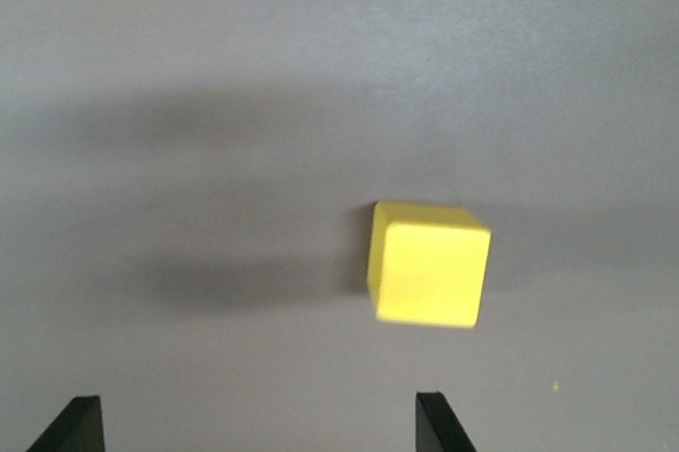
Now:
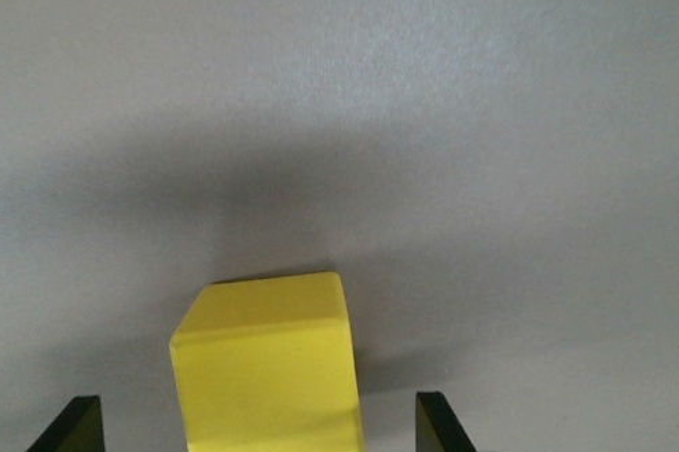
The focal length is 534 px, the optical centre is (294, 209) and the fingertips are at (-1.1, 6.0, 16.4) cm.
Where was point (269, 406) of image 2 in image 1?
[436, 271]
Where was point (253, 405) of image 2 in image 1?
[427, 269]
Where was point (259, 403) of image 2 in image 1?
[430, 268]
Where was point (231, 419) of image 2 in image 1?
[412, 275]
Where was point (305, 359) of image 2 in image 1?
[463, 247]
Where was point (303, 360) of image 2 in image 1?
[461, 248]
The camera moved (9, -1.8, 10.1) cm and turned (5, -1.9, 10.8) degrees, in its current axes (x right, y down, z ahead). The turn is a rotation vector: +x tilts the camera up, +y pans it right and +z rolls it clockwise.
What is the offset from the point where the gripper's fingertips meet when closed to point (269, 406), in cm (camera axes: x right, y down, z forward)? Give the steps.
In image 1: (436, 271)
Lens distortion: small
Corrected for the turn = (436, 271) rotated by (-5, 1.9, -10.8) degrees = (471, 289)
Parallax in x = 471 - 269 = 202 px
Pixels from centre = 471 - 294 = 177 px
Depth = (focal length × move right - pixels from centre × move ahead) / parallax = (534 × 9 - 177 × 10.1) / 202 = (4806 - 1787.7) / 202 = 3018.3 / 202 = 14.9 cm
Right of the camera = (x - centre x) × depth / focal length = (269 - 294) × 14.9 / 534 = -0.7 cm
Down from the camera = (y - centre y) × depth / focal length = (406 - 209) × 14.9 / 534 = 5.5 cm
Offset = (right, down, depth) - fingertips = (-0.7, 5.5, 14.9) - (-1.1, 6.0, 16.4) = (0.4, -0.5, -1.5) cm
Between the fingers? yes
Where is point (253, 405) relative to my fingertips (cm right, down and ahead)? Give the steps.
In image 1: (427, 269)
Lens distortion: small
Corrected for the turn = (427, 269) rotated by (-5, 1.9, -10.8) degrees = (461, 289)
Parallax in x = 461 - 253 = 208 px
Pixels from centre = 461 - 294 = 167 px
Depth = (focal length × move right - pixels from centre × move ahead) / parallax = (534 × 9 - 167 × 10.1) / 208 = (4806 - 1686.7) / 208 = 3119.3 / 208 = 15.0 cm
Right of the camera = (x - centre x) × depth / focal length = (253 - 294) × 15.0 / 534 = -1.2 cm
Down from the camera = (y - centre y) × depth / focal length = (405 - 209) × 15.0 / 534 = 5.5 cm
Offset = (right, down, depth) - fingertips = (-1.2, 5.5, 15.0) - (-1.1, 6.0, 16.4) = (-0.1, -0.5, -1.4) cm
Between the fingers? yes
